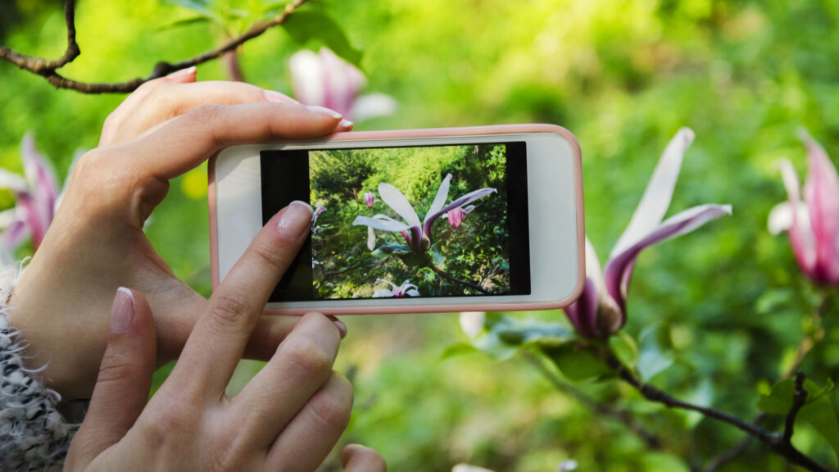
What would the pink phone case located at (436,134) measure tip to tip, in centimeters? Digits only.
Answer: 12.4
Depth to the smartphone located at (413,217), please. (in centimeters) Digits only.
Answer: 29.3
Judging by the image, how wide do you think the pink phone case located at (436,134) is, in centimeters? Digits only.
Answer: 6.0
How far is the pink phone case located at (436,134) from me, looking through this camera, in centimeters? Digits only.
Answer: 28.7
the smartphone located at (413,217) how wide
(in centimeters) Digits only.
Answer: 6.2
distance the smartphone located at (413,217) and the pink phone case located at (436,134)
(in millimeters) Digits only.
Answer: 30
